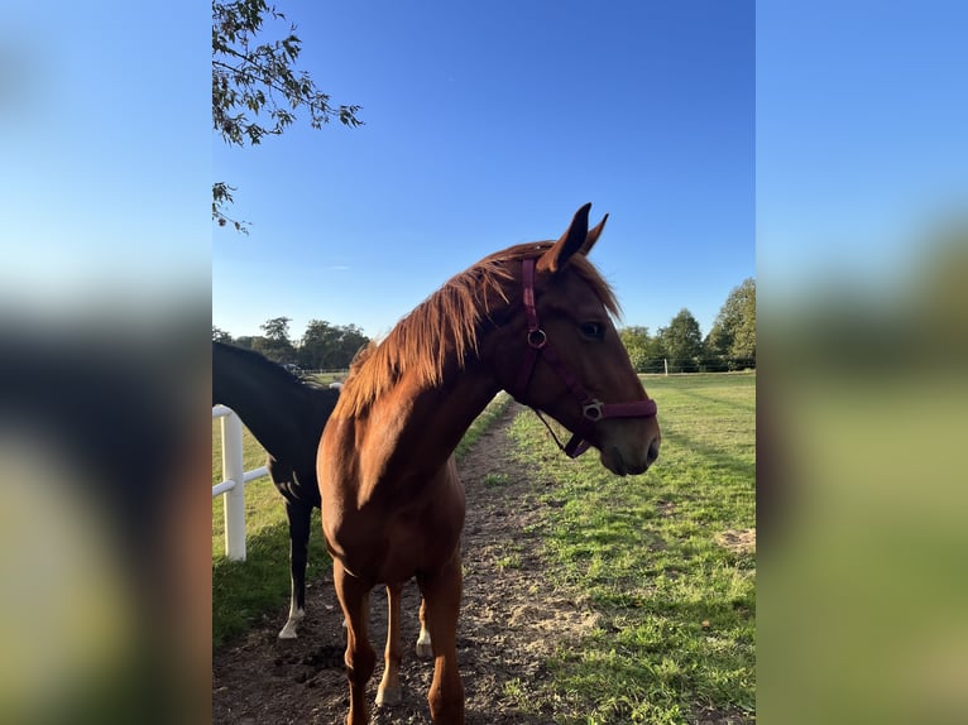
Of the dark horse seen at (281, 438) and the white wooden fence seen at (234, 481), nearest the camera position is the dark horse.
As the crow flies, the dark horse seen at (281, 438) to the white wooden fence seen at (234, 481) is 950 millimetres.
